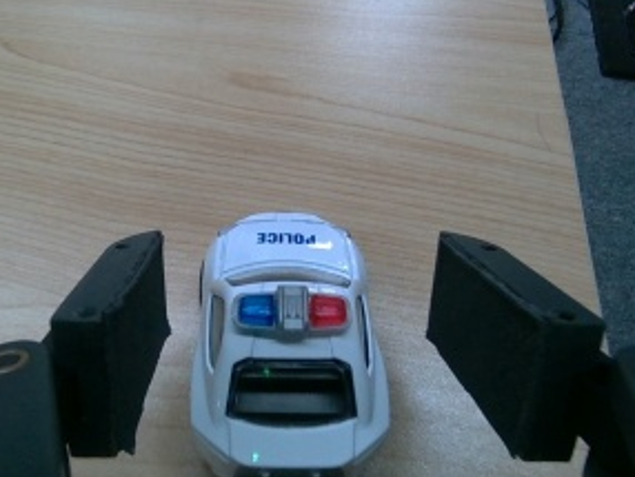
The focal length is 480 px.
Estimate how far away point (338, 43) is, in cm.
18.4
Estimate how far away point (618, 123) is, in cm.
101.0
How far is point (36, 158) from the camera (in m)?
0.16
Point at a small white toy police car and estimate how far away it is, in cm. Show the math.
Location: (287, 367)
Endpoints: (196, 356), (380, 356)
Apparent span = 380 - 196 = 184 px
True span ≈ 3.8 cm
Depth = focal length · true span / apparent span = 480 · 3.8 / 184 = 9.9 cm
